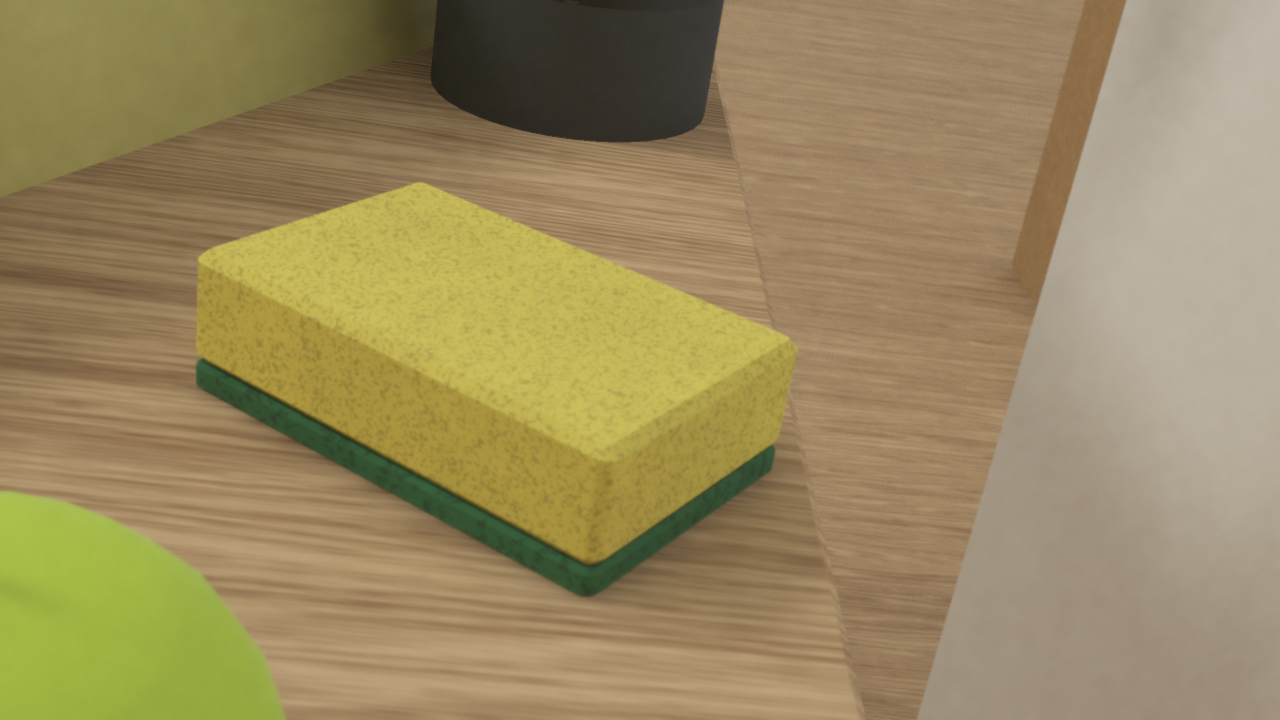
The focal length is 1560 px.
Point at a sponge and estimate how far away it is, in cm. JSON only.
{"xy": [495, 377], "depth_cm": 26.3}
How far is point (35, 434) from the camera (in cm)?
28.0
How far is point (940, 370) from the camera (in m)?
2.068
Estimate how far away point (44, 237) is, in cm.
35.1
